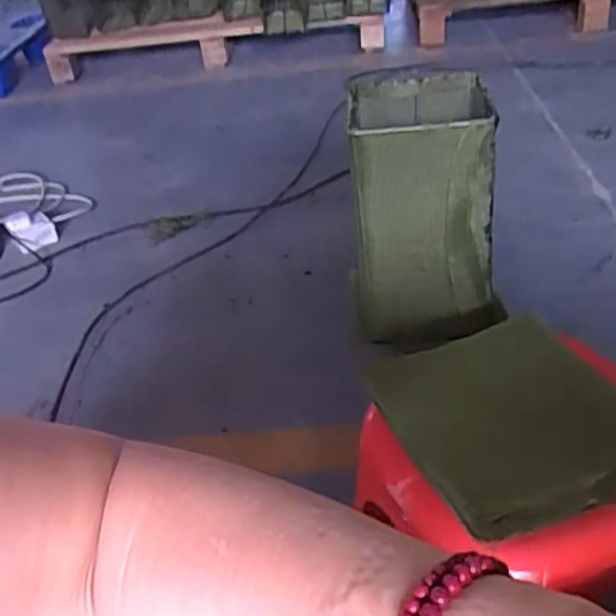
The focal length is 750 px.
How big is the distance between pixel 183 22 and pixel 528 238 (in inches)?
68.01

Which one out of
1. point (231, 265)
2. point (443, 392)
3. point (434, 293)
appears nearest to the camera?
point (443, 392)

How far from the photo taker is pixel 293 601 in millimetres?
240

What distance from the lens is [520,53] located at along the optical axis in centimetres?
244.3

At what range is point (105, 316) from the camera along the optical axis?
139.8 cm

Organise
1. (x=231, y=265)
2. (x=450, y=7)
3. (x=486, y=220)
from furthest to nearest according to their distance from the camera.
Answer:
(x=450, y=7) → (x=231, y=265) → (x=486, y=220)

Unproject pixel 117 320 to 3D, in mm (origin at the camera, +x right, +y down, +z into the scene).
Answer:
(-353, 23, 1401)

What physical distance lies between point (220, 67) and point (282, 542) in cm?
252.2

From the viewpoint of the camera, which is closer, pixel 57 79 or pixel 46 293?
pixel 46 293

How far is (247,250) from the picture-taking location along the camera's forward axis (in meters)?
1.512

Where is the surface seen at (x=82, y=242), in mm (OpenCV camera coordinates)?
(-489, -143, 1644)

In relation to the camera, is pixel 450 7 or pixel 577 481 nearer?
pixel 577 481

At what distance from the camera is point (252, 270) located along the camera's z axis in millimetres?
1483

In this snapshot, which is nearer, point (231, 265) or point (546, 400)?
point (546, 400)

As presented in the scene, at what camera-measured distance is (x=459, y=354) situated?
27.08 inches

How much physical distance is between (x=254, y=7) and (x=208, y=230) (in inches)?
56.76

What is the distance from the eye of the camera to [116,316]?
139.9 centimetres

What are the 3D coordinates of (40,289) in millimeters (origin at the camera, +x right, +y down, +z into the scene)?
(-539, -38, 1529)

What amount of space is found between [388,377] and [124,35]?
2404mm

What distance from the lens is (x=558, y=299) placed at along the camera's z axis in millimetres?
1302

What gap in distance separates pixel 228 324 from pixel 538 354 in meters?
0.838

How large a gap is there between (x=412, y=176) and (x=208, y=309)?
74.9cm

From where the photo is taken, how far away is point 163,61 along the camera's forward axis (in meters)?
2.610
